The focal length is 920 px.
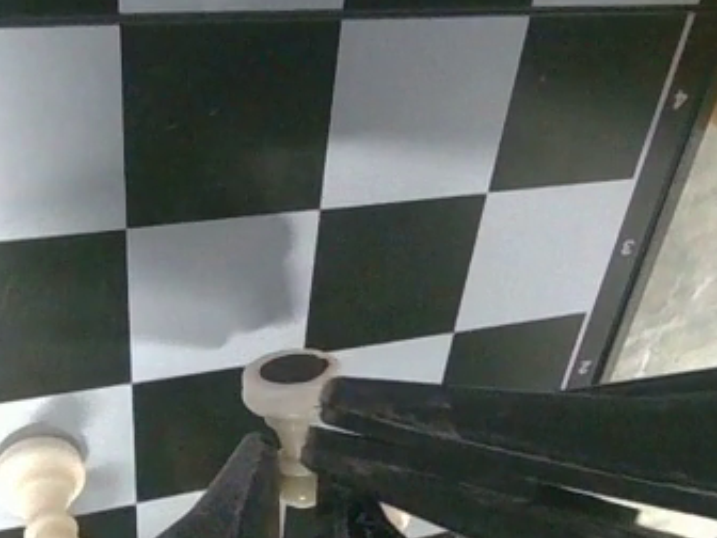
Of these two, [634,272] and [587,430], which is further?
[634,272]

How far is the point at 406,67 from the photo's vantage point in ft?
0.471

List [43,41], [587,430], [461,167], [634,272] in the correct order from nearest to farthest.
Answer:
1. [587,430]
2. [43,41]
3. [461,167]
4. [634,272]

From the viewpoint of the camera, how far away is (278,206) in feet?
0.490

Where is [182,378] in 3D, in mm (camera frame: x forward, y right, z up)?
(162, -31, -20)

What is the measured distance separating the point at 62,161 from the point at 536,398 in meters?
0.075

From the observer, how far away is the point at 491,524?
9.4 cm

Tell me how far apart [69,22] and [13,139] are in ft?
0.059

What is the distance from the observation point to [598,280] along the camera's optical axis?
189 mm

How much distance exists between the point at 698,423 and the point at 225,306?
0.294ft

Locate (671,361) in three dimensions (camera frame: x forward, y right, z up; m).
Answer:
(0.244, 0.083, -0.025)

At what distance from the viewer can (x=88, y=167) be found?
0.437 feet

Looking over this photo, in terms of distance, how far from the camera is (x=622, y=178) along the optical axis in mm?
175

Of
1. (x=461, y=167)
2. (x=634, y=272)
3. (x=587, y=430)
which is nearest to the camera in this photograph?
(x=587, y=430)

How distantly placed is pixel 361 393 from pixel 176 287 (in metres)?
0.053

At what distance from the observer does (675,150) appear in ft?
0.578

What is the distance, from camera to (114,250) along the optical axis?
142mm

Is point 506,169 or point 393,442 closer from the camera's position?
point 393,442

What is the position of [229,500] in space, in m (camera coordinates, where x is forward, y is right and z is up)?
(0.109, -0.016, -0.028)

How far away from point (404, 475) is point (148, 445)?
0.079 meters

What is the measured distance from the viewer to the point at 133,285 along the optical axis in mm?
147

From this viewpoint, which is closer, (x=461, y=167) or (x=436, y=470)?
(x=436, y=470)

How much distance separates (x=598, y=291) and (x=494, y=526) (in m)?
0.105
